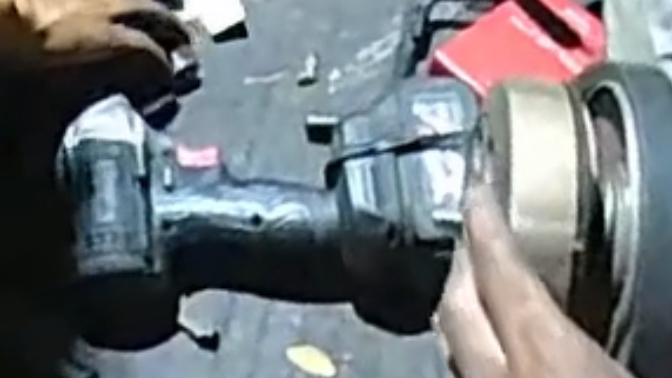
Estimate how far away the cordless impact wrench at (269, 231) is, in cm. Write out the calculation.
Edge pixels: (61, 194), (470, 169)
Actual span across the line of sight ≈ 23.6 cm
Apparent span = √((470 - 61)² + (194 - 169)²) = 410 px
Focal length ≈ 1380 px
Distance = focal length · actual span / apparent span = 1380 · 23.6 / 410 = 79.4 cm
